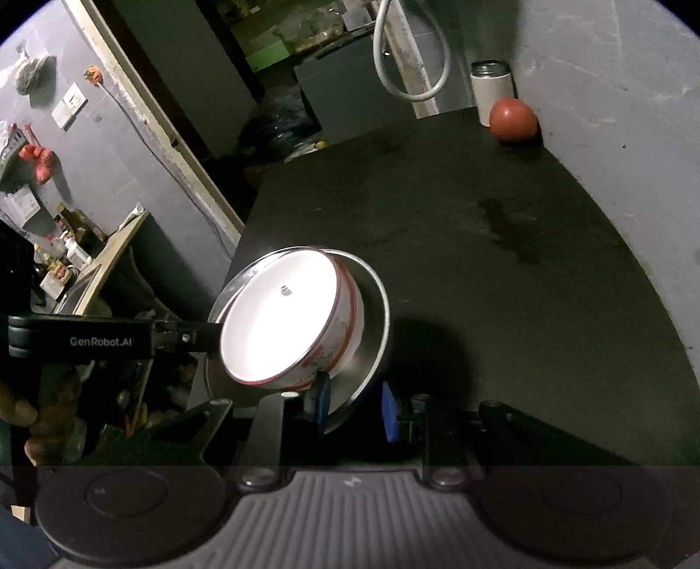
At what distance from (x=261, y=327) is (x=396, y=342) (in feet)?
0.469

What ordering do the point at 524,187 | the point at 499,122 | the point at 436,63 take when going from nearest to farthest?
1. the point at 524,187
2. the point at 499,122
3. the point at 436,63

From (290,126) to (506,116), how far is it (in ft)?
4.963

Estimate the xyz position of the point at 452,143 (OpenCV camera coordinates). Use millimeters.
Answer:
(147, -249, 446)

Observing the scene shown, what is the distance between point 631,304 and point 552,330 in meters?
0.083

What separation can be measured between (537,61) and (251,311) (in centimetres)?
43.3

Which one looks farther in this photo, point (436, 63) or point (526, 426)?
point (436, 63)

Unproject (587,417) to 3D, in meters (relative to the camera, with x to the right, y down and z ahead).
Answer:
(0.161, 0.079, 0.176)

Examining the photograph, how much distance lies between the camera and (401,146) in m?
0.494

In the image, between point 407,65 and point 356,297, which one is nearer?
point 356,297

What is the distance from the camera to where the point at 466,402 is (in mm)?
222

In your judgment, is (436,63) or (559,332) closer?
(559,332)

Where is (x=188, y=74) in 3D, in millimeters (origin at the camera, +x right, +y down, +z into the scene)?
(-967, -1313, 1323)

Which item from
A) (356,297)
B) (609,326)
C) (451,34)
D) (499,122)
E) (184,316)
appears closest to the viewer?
(356,297)

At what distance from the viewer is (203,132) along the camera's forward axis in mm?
1495

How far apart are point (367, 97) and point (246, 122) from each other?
1055 mm

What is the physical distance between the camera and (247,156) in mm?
1672

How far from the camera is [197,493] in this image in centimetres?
4.7

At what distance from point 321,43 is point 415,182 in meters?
1.739

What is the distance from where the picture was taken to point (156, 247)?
42.40 inches

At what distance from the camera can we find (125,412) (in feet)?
3.001

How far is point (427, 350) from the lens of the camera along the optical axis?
0.857 ft

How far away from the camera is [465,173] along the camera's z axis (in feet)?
1.271
